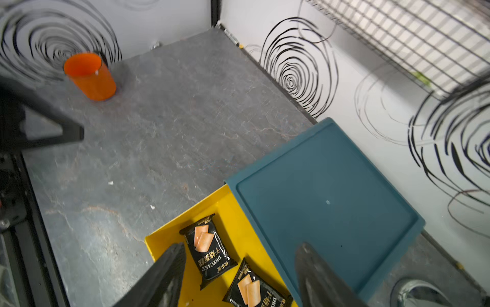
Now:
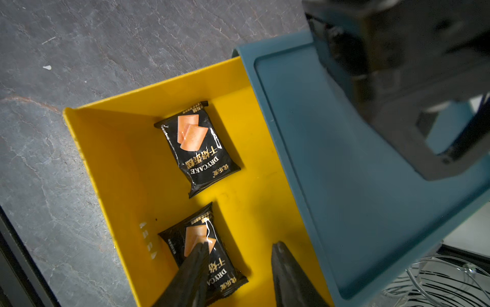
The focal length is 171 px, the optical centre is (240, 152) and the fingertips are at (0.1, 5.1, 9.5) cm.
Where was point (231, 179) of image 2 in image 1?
[230, 273]
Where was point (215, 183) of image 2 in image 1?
[219, 276]
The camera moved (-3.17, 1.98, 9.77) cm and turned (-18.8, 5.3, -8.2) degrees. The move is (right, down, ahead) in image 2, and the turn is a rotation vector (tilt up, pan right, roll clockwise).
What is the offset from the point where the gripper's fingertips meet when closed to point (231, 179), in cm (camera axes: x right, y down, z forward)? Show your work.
In image 1: (230, 273)
Lens distortion: small, but non-square pixels can throw off triangulation
Depth by eye ≈ 17.5 cm
Right of the camera ≈ -0.9 cm
Down from the camera ≈ 2.6 cm
From the fingertips = (right, down, depth) − fingertips = (-0.9, 2.6, 17.5) − (0.1, 5.1, 9.5) = (-1.0, -2.5, 8.0) cm
If I closed now, would that point be between the fingertips? no
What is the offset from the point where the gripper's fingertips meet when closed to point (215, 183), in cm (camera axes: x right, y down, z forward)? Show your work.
In image 1: (219, 276)
Lens distortion: small, but non-square pixels can throw off triangulation
Depth by eye ≈ 17.2 cm
Right of the camera ≈ -2.5 cm
Down from the camera ≈ 2.8 cm
From the fingertips = (right, down, depth) − fingertips = (-2.5, 2.8, 17.2) − (0.1, 5.1, 9.5) = (-2.6, -2.3, 7.7) cm
If I closed now, would that point be between the fingertips? no
